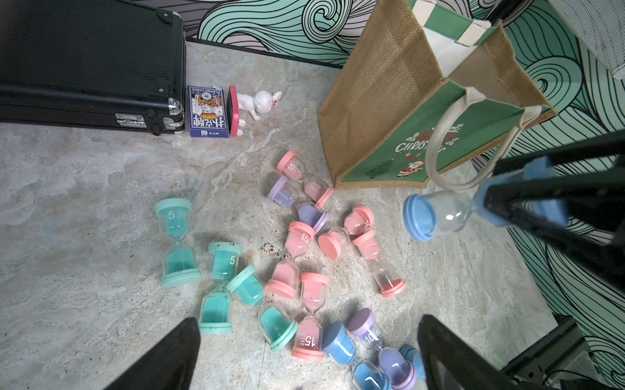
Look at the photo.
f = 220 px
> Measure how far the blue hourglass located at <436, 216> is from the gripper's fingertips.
16.5 cm
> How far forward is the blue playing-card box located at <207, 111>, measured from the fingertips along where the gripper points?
33.6 cm
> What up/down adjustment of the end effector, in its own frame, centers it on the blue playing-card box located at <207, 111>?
up: 4.4 cm
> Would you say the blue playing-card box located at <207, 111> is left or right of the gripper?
left
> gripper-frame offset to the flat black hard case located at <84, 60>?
left: 29.7 cm, up: 11.1 cm, forward: 27.5 cm
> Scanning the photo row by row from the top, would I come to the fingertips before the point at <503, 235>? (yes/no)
no
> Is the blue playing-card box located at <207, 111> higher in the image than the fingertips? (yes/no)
yes
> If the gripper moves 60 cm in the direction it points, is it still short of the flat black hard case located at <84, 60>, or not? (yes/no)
no
